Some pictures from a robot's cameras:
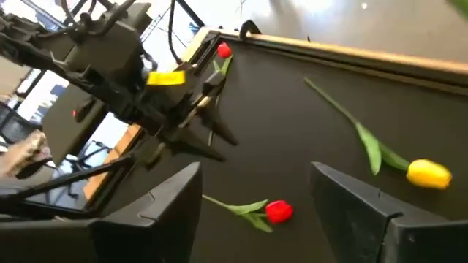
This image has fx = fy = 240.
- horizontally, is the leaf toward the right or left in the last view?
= right
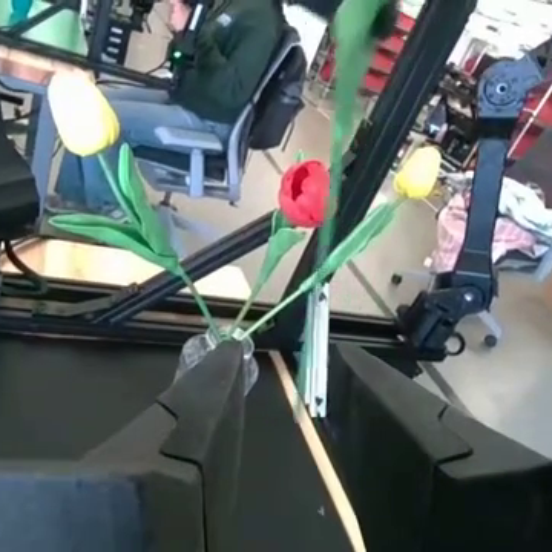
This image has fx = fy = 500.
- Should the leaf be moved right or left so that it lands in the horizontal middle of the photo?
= right
